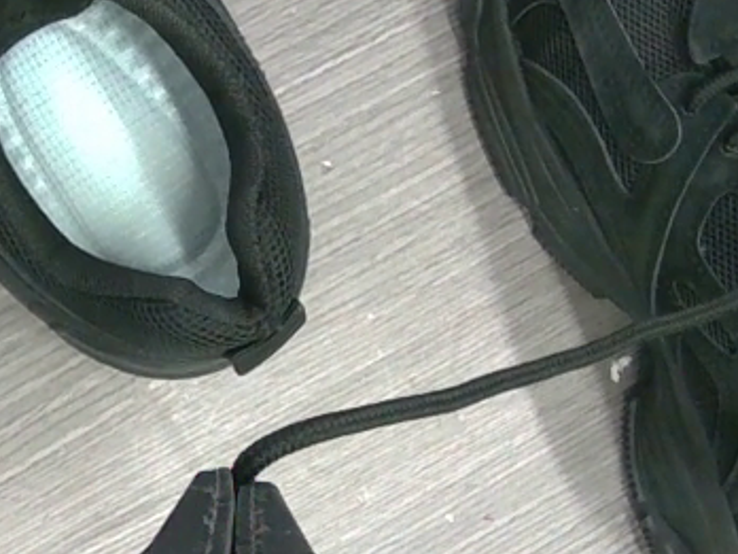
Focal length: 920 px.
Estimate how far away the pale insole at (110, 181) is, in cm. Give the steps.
Real size ~ 4.4 cm
Edge pixels: (55, 223), (211, 106)
Size in the image = sqrt((211 - 55)**2 + (223 - 106)**2) = 195 px
Depth = focal length * real size / size in the image = 920 * 4.4 / 195 = 20.8 cm
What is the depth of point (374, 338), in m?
0.315
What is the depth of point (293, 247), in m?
0.201
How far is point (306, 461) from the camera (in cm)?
31.6
